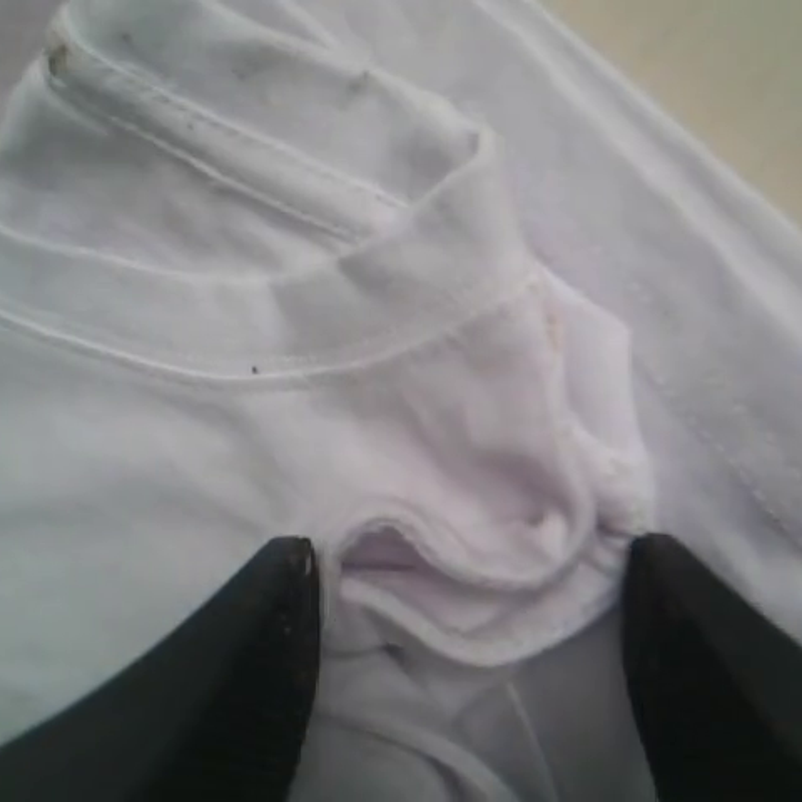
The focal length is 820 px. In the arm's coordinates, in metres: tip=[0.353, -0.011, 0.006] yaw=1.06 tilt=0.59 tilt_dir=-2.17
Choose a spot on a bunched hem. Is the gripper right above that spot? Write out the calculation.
Bunched hem: at (487, 560)
Going straight down, the gripper lands at: (477, 601)
Offset right in the image ≈ 0.001 m
Offset up in the image ≈ 0.008 m
Image right, in the arm's axes = (cos(yaw), sin(yaw)) = (cos(1.06), sin(1.06)) = (0.489, 0.872)
Image up, in the arm's axes = (-sin(yaw), cos(yaw)) = (-0.872, 0.489)
Move = offset right * image right + offset up * image up = 0.001 * (0.489, 0.872) + 0.008 * (-0.872, 0.489) = (-0.006, 0.005) m
Goal = tip + move = (0.353, -0.011) + (-0.006, 0.005) = (0.347, -0.006) m
Distance to move = sqrt((-0.006)^2 + 0.005^2) = 0.008 m
Lined up (within 0.02 m)? 0.008 < 0.02, so yes
